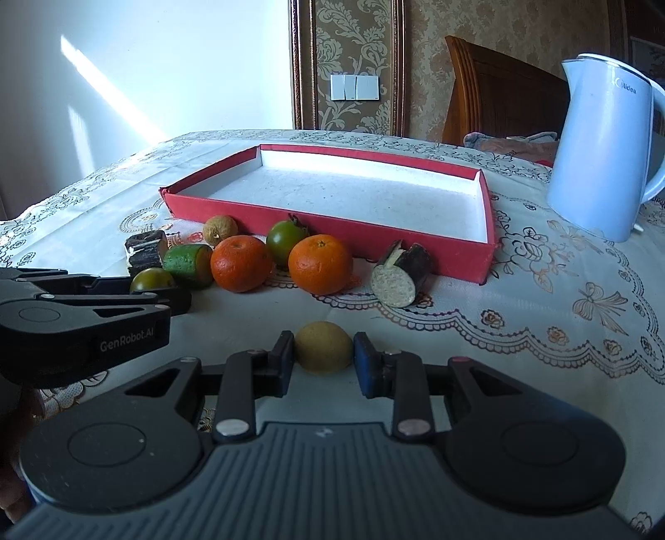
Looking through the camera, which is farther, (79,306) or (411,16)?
(411,16)

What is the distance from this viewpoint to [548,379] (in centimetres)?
13.8

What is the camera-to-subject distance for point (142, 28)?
64.3 centimetres

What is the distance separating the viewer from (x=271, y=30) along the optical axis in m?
0.77

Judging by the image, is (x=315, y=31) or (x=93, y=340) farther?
(x=315, y=31)

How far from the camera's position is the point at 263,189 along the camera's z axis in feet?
1.23

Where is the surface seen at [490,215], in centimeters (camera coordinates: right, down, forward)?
(14.4, -4.2, 23.8)

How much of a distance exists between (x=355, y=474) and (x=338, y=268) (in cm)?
15.8

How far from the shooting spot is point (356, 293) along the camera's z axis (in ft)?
0.69

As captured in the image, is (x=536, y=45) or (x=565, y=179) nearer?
(x=565, y=179)

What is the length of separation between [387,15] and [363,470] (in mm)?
1189

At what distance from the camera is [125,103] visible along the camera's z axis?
2.503ft

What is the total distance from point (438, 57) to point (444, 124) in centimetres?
29.7

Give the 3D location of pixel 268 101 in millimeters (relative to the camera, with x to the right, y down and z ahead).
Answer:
(-180, -532, 907)

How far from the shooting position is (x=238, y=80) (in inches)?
33.21

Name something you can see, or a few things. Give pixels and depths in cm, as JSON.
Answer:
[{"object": "small yellow-brown round fruit", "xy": [323, 347], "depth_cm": 13.1}]

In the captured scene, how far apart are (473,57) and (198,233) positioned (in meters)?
1.26

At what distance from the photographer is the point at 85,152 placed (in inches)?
31.05
